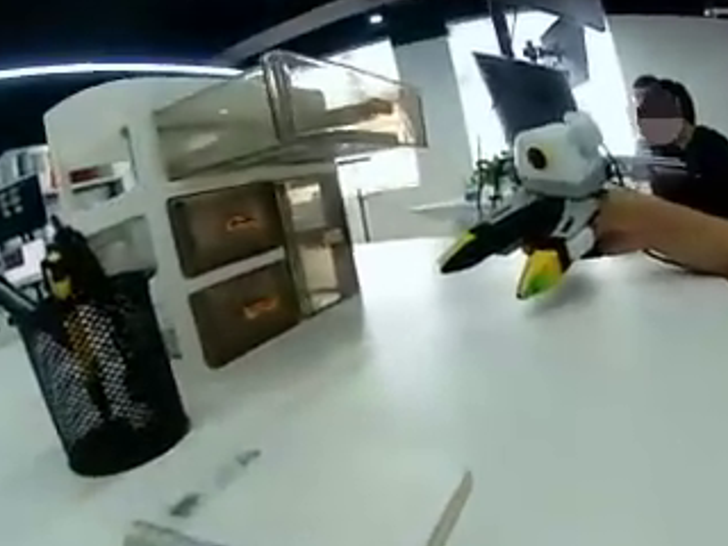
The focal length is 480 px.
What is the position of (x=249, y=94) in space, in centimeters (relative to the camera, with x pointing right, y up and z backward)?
(-6.4, 10.8, -26.5)

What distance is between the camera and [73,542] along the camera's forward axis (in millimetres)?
157

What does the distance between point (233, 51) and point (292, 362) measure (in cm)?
498.2

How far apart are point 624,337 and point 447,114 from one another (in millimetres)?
4620

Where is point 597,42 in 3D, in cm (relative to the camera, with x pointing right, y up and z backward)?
(220.8, 233.6, -384.2)

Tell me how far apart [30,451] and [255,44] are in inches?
195.27

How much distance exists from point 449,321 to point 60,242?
290 millimetres

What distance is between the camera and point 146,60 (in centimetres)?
401.5

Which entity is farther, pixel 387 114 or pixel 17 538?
pixel 387 114

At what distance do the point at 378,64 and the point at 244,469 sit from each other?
5.141 meters

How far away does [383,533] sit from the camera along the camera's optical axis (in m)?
0.136

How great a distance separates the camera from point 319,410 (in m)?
0.259

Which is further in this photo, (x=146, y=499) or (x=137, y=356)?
(x=137, y=356)

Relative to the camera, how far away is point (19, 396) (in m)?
0.404

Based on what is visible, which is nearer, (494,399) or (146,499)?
(146,499)

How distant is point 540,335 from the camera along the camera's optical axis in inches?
12.78

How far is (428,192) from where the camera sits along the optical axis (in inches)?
187.89

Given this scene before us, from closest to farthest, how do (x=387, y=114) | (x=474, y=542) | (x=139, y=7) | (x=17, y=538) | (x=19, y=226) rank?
(x=474, y=542) < (x=17, y=538) < (x=387, y=114) < (x=19, y=226) < (x=139, y=7)

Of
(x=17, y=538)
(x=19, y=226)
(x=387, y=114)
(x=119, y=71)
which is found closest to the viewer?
(x=17, y=538)

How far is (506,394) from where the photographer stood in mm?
243

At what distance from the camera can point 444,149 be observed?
4.638 m

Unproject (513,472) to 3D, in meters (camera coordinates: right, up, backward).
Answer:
(0.061, -0.076, -0.173)

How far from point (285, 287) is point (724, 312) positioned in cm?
38.0
